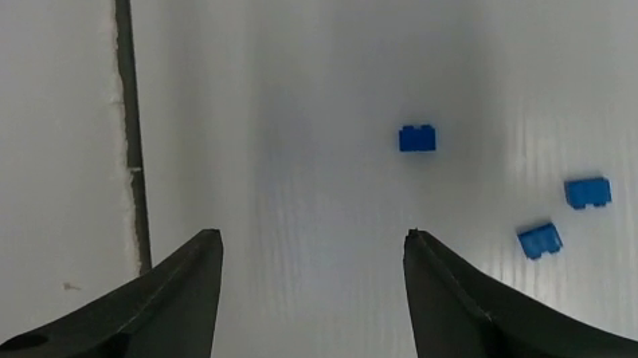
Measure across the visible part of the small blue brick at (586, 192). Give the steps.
True size ≈ 1.8 cm
Endpoints: (565, 195), (611, 190)
Size in the image = √((611 − 565)² + (195 − 190)²) = 46 px
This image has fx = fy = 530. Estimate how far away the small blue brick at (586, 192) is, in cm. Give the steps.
Depth = focal length × true size / size in the image = 530 × 1.8 / 46 = 20.7 cm
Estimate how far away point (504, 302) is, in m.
0.092
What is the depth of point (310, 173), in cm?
25.1
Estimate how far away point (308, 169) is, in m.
0.252
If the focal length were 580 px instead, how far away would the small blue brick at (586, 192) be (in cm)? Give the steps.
Depth = focal length × true size / size in the image = 580 × 1.8 / 46 = 22.7 cm
